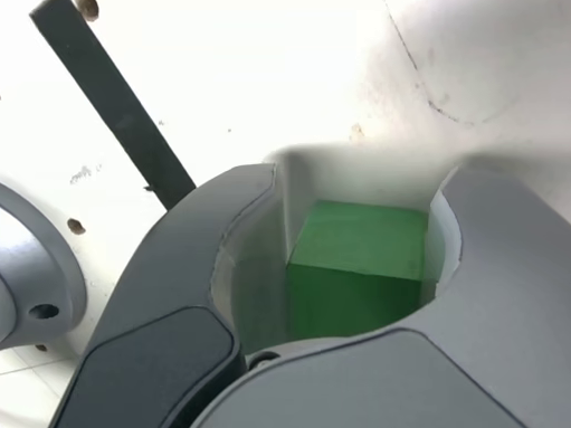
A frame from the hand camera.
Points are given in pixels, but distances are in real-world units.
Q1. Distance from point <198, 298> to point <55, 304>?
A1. 0.173 m

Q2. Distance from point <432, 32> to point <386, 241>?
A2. 0.062 m

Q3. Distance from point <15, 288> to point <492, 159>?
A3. 0.211 m

